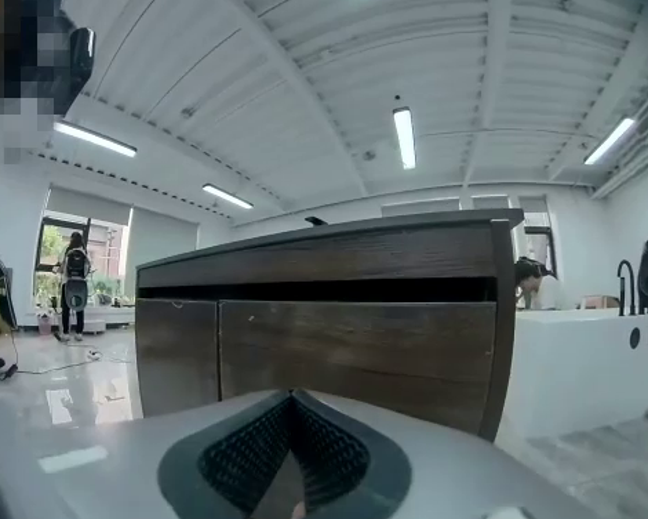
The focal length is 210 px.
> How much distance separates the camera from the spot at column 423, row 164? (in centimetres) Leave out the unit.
345.9
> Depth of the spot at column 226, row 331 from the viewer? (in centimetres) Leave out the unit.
29.1
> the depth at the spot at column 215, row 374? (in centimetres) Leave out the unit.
29.0
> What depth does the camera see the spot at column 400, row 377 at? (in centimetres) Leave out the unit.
18.9
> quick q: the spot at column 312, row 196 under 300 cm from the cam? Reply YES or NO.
NO
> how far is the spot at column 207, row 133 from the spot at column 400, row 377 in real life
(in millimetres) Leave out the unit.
3411
